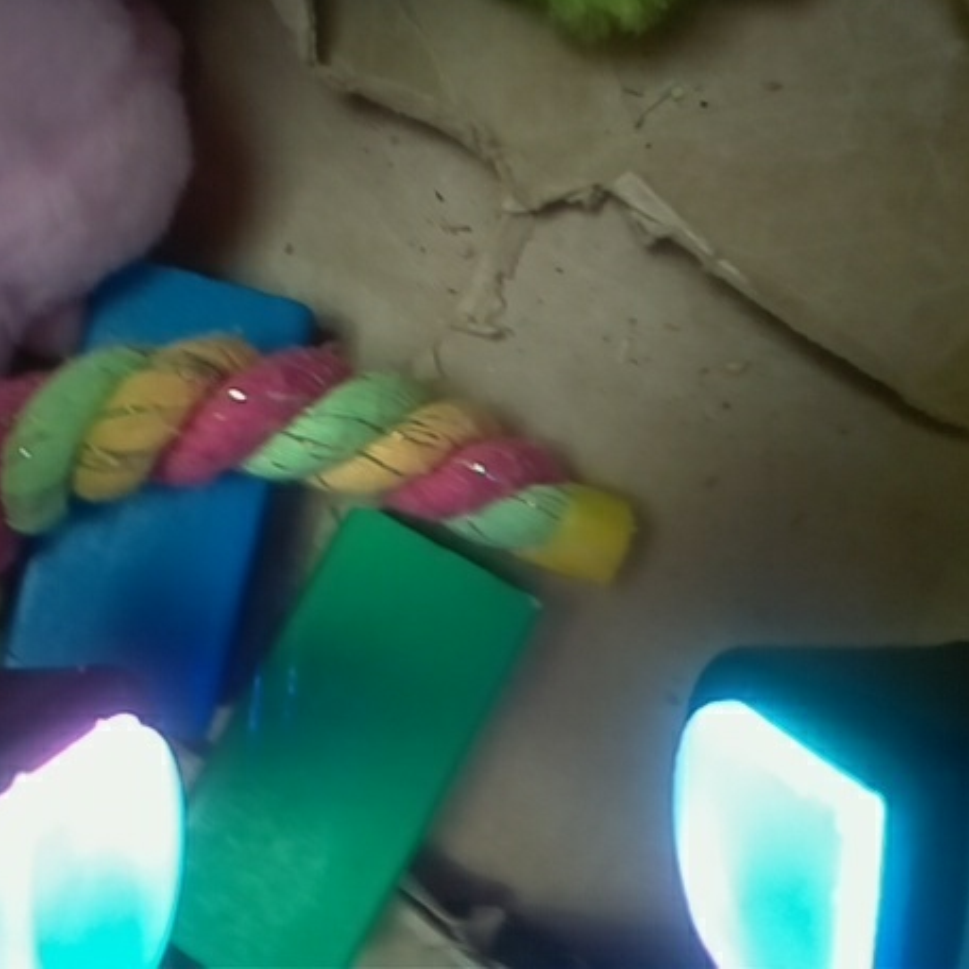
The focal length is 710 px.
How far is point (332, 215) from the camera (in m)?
0.123
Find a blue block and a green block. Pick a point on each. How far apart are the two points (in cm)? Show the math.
Blue block: at (158, 566), depth ≈ 10.1 cm
Green block: at (349, 757), depth ≈ 9.8 cm
Difference across the image ≈ 3.8 cm
Depth difference = 10.1 - 9.8 = 0.3 cm
Straight-line distance = √(difference across the image² + depth difference²) = √(3.8² + 0.3²) = 3.8 cm
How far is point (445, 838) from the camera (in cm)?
11.9
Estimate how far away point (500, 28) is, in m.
0.117
